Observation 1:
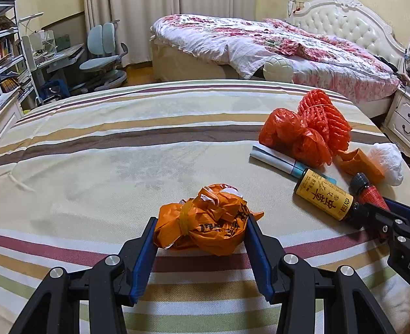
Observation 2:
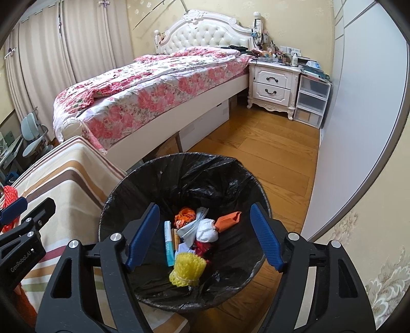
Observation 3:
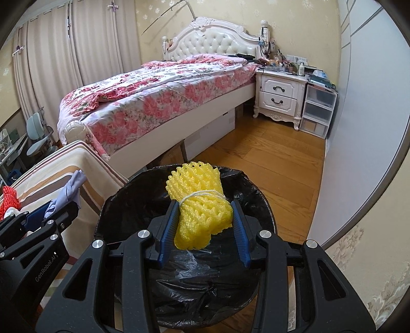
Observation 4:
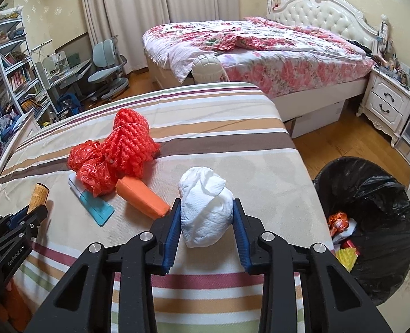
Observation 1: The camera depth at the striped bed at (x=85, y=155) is 19.8cm.
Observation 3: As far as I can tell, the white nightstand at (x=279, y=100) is 136.2cm from the camera.
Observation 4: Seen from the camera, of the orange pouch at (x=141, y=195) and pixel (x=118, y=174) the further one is pixel (x=118, y=174).
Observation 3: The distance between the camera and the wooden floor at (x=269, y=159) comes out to 113.5cm.
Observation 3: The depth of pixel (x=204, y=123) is 108.4cm.
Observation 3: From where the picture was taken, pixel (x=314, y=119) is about 126.4cm away.
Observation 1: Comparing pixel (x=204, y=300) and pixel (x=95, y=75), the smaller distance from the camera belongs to pixel (x=204, y=300).
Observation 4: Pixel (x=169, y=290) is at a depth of 10.3cm.
